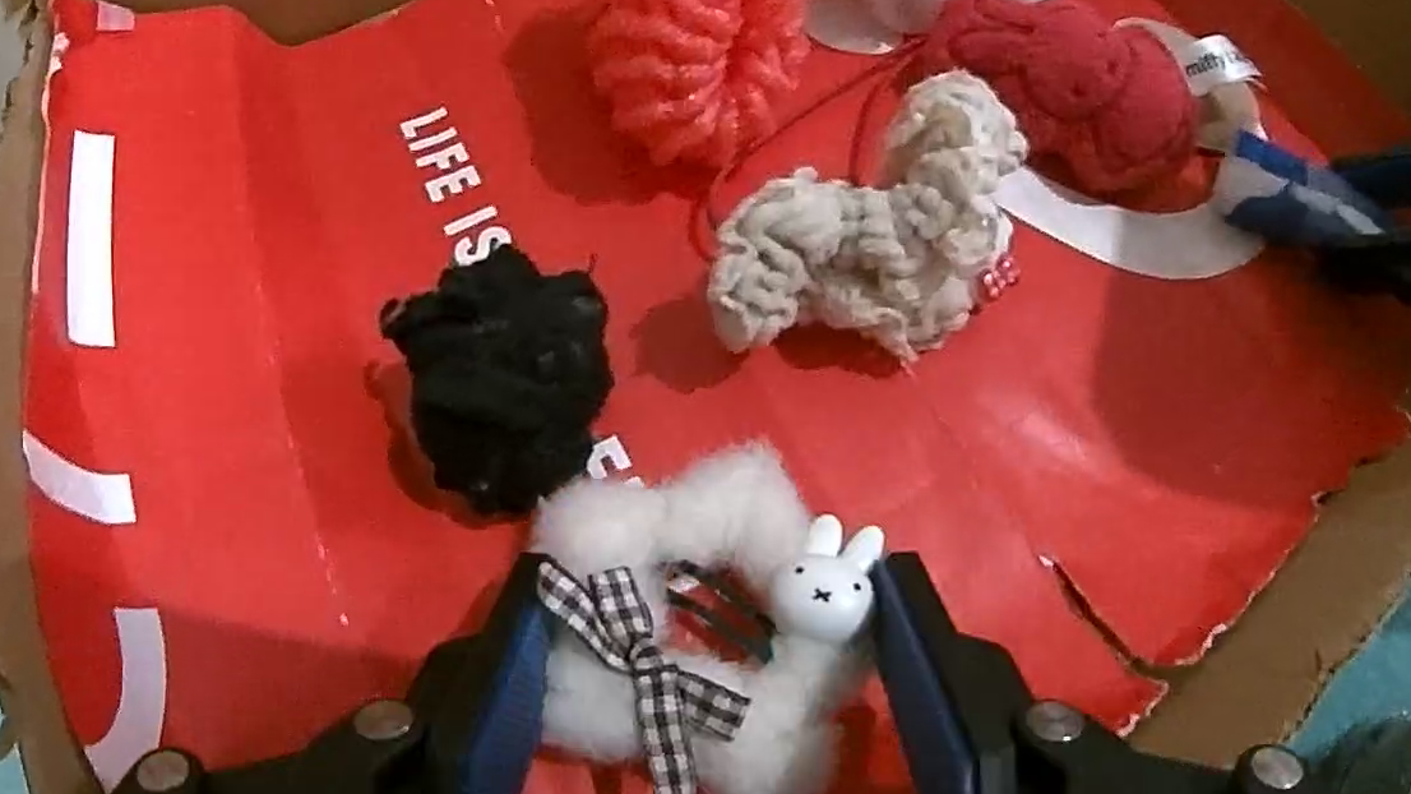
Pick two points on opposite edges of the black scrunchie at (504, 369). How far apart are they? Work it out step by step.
Real span ≈ 3.5 cm
Edges: (411, 424), (606, 339)
Span in the image = sqrt((606 - 411)^2 + (424 - 339)^2) = 213 px
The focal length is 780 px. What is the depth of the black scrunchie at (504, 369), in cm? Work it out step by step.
Distance = focal length * real span / span in the image = 780 * 3.5 / 213 = 12.8 cm
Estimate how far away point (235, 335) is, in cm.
12.7
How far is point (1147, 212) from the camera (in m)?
0.18
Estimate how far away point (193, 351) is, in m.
0.12
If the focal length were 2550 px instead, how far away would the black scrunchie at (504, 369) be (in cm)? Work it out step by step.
Distance = focal length * real span / span in the image = 2550 * 3.5 / 213 = 41.9 cm
